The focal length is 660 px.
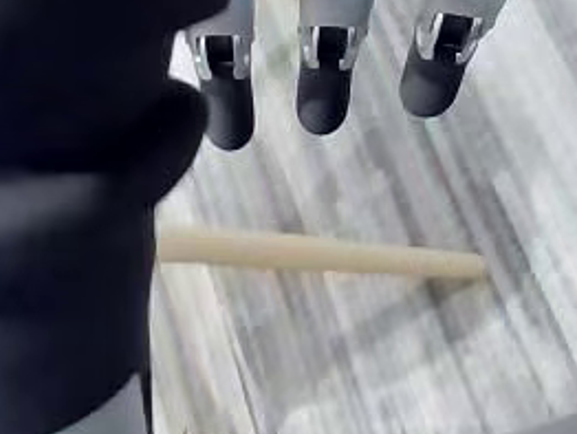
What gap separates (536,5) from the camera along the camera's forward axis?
572 millimetres

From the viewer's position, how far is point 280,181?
81.6cm

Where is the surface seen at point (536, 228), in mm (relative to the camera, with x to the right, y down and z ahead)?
(215, 10, 569)

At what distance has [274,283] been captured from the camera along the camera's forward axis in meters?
0.818

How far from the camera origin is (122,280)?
6.1cm

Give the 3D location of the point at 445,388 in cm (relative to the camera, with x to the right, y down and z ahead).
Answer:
(15.0, 16.4, 63.4)

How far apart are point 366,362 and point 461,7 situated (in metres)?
0.604

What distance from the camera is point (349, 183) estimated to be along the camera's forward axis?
28.87 inches

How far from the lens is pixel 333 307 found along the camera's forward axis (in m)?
0.746

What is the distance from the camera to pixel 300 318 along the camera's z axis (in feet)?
2.569

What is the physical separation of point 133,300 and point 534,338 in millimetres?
562

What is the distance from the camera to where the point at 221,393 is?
0.892m

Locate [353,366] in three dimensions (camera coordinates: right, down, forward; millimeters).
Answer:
(71, 162, 722)

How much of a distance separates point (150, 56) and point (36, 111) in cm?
1.1

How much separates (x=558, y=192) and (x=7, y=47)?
0.565m

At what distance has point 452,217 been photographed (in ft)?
2.079
